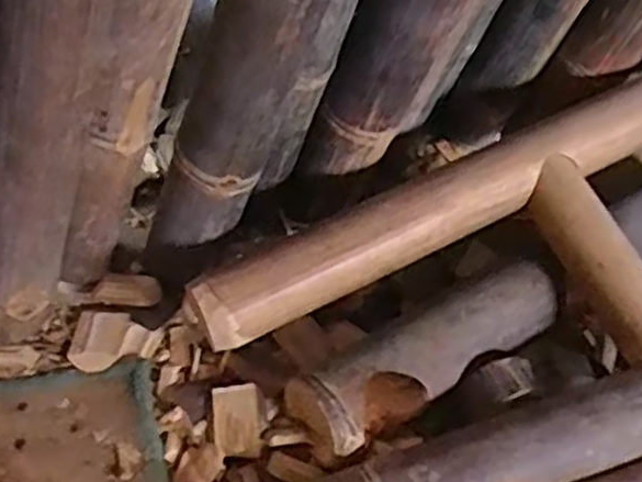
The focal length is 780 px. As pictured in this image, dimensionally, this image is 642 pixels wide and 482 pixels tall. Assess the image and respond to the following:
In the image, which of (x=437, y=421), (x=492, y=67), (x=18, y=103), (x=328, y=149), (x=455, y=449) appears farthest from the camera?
(x=492, y=67)

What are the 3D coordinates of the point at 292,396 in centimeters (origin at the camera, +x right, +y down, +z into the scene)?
(-2.3, 11.8, 60.2)

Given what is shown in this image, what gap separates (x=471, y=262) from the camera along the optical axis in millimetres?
728

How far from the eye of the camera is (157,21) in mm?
485

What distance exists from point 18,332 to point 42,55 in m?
0.267

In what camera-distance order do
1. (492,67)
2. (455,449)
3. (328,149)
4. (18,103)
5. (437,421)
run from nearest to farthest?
(18,103), (455,449), (437,421), (328,149), (492,67)

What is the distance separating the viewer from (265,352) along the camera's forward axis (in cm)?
65.6

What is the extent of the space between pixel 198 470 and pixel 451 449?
0.187 metres

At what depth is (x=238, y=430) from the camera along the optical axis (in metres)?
0.601

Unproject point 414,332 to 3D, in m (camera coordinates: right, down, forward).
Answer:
(0.071, 0.070, 0.620)

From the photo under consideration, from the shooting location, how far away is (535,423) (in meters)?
0.567

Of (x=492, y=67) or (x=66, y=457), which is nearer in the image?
(x=66, y=457)

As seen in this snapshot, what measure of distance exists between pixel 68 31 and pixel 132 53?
0.073 m

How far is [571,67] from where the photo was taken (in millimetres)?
759

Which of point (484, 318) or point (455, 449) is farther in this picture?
point (484, 318)

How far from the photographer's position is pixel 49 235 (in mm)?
559

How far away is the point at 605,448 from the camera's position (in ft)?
1.886

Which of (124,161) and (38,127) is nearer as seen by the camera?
(38,127)

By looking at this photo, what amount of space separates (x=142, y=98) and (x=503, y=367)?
1.093 ft

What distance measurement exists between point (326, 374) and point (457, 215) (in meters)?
0.169

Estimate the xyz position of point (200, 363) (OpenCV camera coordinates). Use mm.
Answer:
(-100, 101, 641)

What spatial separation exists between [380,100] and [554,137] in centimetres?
16.1

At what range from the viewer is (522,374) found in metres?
0.613
